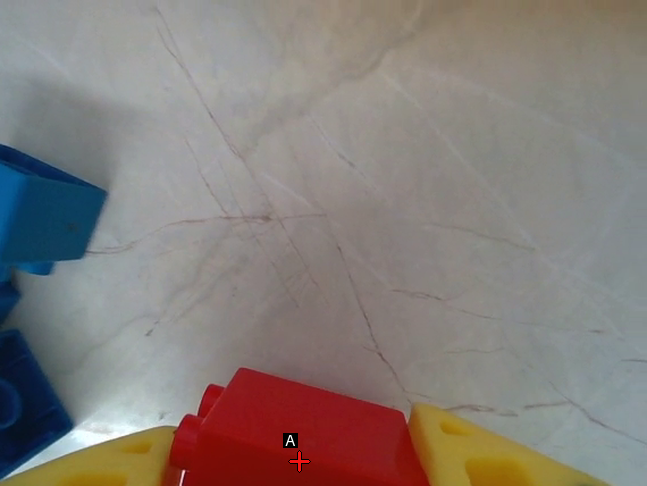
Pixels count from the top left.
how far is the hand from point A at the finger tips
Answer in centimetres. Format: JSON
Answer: {"value_cm": 2.6}
